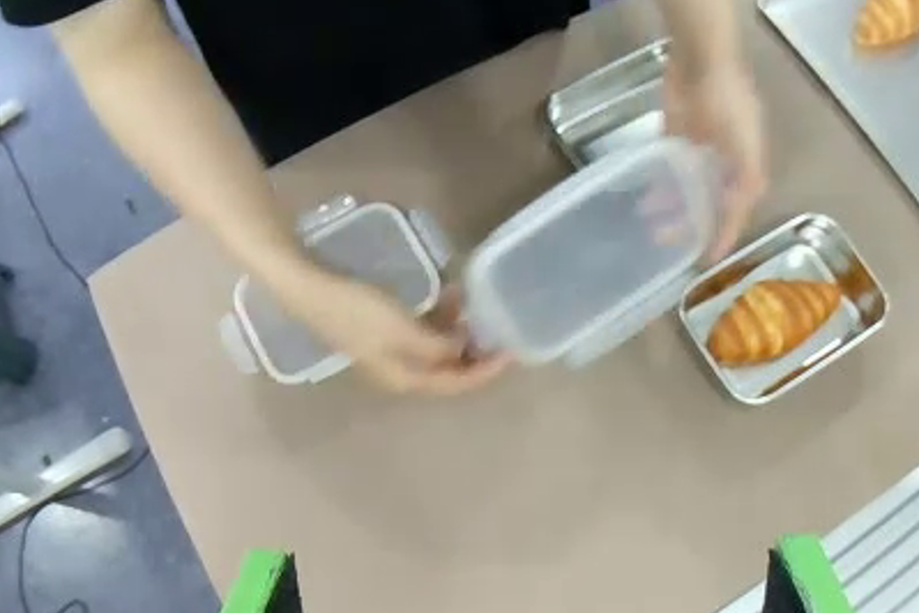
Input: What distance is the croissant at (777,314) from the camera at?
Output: 739mm
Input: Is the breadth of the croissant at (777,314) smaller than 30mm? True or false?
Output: false
